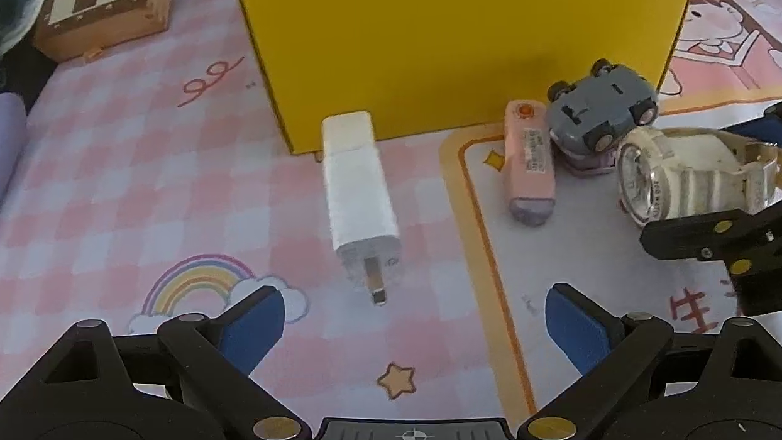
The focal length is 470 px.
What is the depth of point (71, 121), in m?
0.31
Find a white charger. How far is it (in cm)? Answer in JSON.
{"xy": [360, 200], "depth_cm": 19.4}
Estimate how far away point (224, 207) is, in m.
0.25
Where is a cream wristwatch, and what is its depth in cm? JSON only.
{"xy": [676, 175], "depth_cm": 17.7}
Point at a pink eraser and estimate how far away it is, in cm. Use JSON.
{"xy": [530, 163], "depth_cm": 23.5}
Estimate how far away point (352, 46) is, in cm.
22.0
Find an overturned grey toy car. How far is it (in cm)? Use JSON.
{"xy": [601, 115], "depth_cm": 22.1}
